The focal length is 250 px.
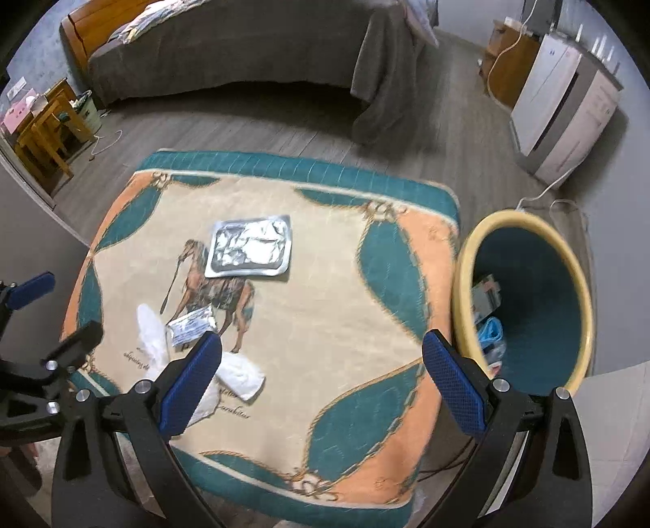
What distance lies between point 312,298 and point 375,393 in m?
0.109

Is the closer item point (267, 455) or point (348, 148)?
point (267, 455)

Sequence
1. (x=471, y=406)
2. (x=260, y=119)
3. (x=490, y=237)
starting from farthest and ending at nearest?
(x=260, y=119) → (x=490, y=237) → (x=471, y=406)

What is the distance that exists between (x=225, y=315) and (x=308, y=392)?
11.2 cm

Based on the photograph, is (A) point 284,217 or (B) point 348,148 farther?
(B) point 348,148

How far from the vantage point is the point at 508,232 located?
0.843 feet

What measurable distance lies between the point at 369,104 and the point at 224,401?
71.7 cm

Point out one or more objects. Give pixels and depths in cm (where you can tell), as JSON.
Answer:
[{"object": "large silver foil tray", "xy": [249, 247], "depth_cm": 25.4}, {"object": "small wooden stand", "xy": [45, 134]}, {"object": "yellow-rimmed teal bin", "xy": [532, 293], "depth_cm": 30.2}, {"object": "patterned cloth", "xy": [333, 293], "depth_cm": 24.2}, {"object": "smaller silver wrapper", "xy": [191, 326], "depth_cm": 22.5}, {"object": "grey cover", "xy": [244, 45]}]

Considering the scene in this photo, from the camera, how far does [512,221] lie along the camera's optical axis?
246mm

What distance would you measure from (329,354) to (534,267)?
0.336 metres

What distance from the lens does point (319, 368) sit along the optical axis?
0.695ft

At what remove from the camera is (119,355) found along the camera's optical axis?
0.212 metres

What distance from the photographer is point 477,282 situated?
36.5cm

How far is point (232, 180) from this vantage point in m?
0.302

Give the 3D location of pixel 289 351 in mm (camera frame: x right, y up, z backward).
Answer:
(-29, -79, -221)

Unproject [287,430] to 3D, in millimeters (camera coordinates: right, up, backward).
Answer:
(-31, -148, -187)

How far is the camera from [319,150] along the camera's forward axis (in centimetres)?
65.4

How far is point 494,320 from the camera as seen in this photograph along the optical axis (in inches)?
13.28
